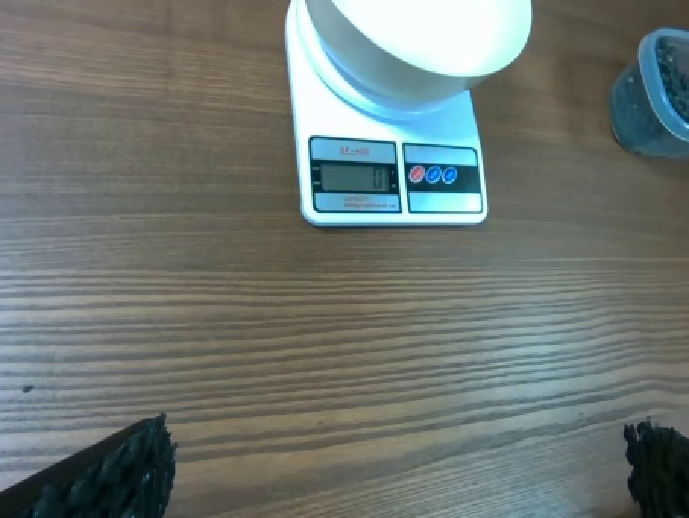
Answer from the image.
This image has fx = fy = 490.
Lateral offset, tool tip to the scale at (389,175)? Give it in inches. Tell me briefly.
Looks like 0.7 inches left.
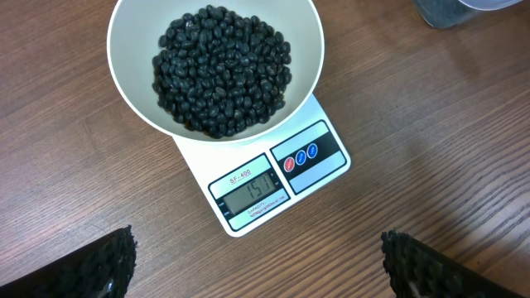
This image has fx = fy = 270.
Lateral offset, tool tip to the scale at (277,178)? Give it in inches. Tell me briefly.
Looks like 0.5 inches right.
